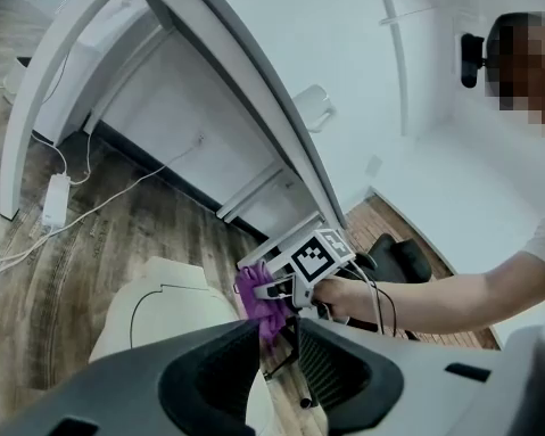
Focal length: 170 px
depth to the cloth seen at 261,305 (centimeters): 30.9
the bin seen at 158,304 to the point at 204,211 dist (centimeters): 123.7
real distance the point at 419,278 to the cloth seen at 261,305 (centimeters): 113.6
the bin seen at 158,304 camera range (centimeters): 18.0
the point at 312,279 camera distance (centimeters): 23.7
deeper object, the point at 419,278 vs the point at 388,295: point at 419,278
